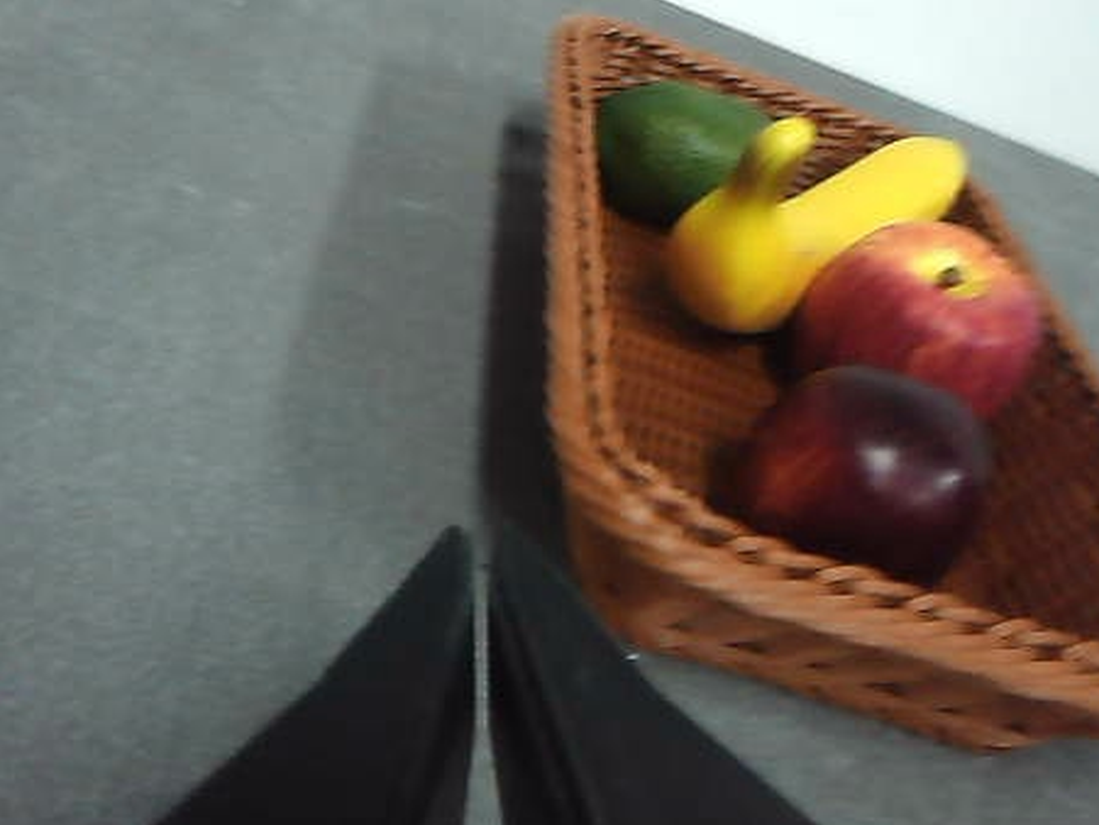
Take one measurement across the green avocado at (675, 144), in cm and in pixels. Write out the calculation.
True size ≈ 5.8 cm
Edges: (649, 224), (695, 85)
Size in the image = sqrt((695 - 649)^2 + (224 - 85)^2) = 146 px
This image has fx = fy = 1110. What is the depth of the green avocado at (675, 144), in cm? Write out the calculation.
Depth = focal length * true size / size in the image = 1110 * 5.8 / 146 = 44.1 cm
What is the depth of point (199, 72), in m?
0.432
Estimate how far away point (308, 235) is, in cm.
37.3
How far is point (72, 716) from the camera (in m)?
0.219
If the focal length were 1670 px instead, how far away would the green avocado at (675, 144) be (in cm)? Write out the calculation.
Depth = focal length * true size / size in the image = 1670 * 5.8 / 146 = 66.3 cm
